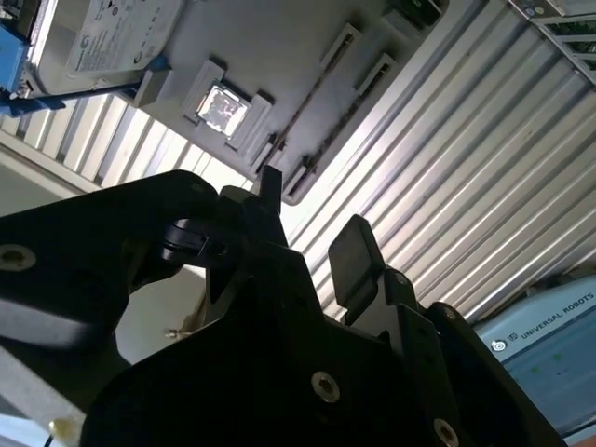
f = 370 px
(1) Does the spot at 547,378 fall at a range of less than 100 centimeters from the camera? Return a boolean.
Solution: True
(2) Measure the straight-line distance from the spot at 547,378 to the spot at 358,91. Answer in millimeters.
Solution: The distance is about 395 millimeters.
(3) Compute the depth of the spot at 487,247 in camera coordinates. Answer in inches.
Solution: Close to 15 inches.
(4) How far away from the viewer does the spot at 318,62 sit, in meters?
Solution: It's about 0.30 meters away.
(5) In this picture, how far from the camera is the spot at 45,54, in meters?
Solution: It's 0.18 meters away.
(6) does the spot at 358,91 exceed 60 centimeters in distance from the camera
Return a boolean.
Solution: False
